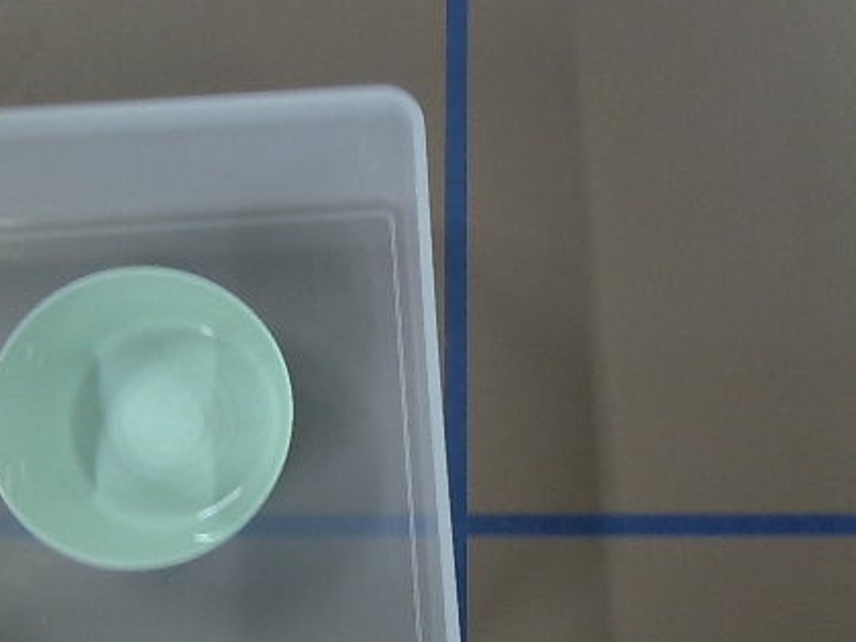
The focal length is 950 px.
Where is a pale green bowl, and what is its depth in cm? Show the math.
Location: (139, 418)
Edges: (138, 268), (138, 569)
Size in pixels = 569 - 268 = 301 px
Physical size ≈ 11.9 cm
Distance = focal length · physical size / size in pixels = 950 · 11.9 / 301 = 37.6 cm
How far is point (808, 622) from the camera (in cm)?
41.1
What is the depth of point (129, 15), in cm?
43.7
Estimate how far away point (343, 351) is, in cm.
41.9
